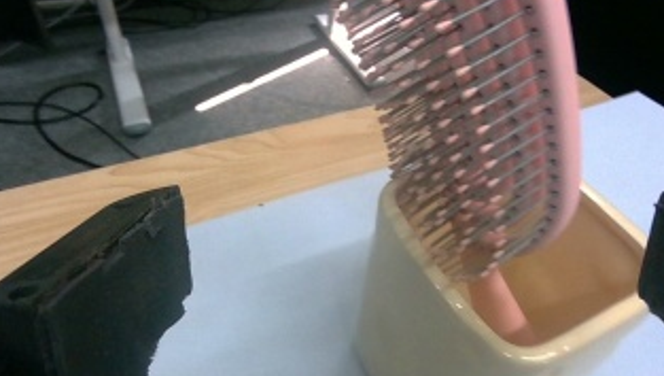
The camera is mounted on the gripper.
The difference in camera distance, pixel x=393, y=357 minus the pink hairbrush seen at x=472, y=94, is 8.7 centimetres.
In this photo, of pixel x=334, y=215 and pixel x=194, y=54, the more distant one is pixel x=194, y=54.
Between pixel x=561, y=200 and pixel x=177, y=66, the object deeper in the scene is pixel x=177, y=66.
From where the picture was taken, pixel x=166, y=60 is about 158.5 centimetres away.
The camera is separated from pixel x=194, y=319 by 24.4 centimetres.
distance from the pink hairbrush seen at x=472, y=94 to pixel x=177, y=66 is roughly 160.8 centimetres
The Euclidean distance from pixel x=166, y=60 to pixel x=194, y=319 measures 150.7 centimetres.
